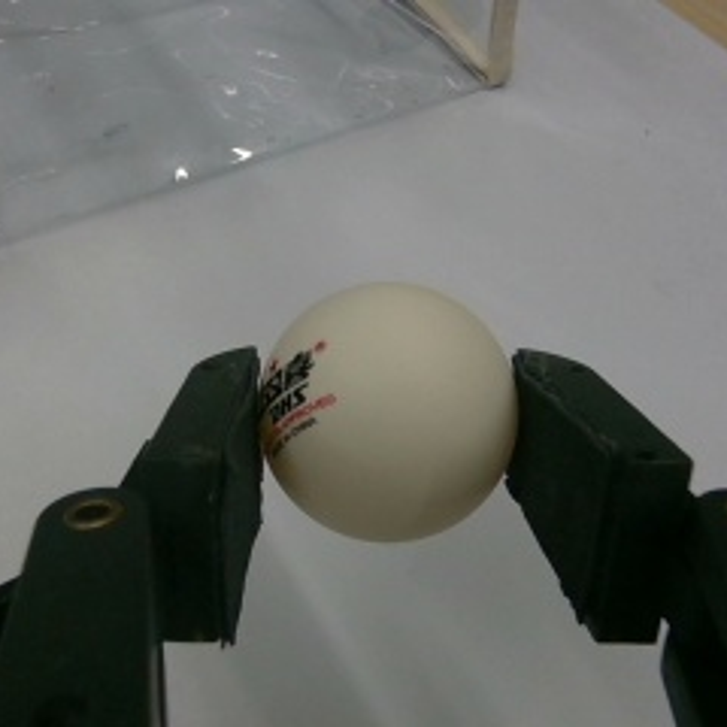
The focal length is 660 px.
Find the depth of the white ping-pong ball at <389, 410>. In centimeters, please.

7.1

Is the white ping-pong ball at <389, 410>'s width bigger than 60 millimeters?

no

